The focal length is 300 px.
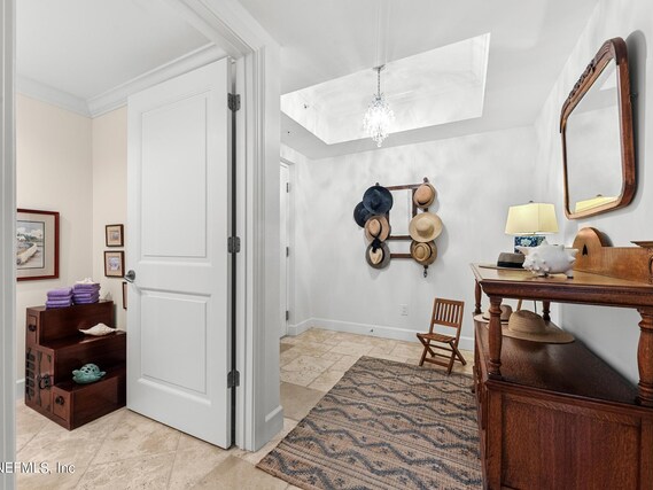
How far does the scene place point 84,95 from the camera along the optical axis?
8.09ft

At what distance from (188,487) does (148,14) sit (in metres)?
2.44

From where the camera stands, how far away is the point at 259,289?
66.3 inches

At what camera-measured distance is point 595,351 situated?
147 centimetres

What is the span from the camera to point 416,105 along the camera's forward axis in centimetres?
318

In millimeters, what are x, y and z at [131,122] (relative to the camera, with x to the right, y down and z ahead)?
(-1352, -849, 2028)

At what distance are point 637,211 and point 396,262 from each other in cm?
251

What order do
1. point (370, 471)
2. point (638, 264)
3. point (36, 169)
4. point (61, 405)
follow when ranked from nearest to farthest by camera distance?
point (638, 264), point (370, 471), point (61, 405), point (36, 169)

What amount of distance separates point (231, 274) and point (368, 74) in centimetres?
230

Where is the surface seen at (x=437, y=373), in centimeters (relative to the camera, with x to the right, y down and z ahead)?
(98, 114, 270)

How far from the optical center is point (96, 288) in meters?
2.40

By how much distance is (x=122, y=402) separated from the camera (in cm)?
207

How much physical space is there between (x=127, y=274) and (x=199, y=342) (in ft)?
2.43

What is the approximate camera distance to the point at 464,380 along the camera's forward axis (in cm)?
256

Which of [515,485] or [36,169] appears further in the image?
[36,169]

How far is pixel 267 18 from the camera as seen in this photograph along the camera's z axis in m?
1.62

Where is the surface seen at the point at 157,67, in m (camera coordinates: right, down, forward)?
(-1.19, -1.25, 2.07)

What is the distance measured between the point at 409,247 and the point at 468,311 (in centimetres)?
93

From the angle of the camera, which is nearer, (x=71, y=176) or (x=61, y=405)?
(x=61, y=405)

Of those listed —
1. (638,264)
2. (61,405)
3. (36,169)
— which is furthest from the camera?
(36,169)

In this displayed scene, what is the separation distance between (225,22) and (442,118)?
228cm

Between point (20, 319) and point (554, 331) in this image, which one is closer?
point (554, 331)

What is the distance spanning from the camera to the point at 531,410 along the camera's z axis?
1085mm
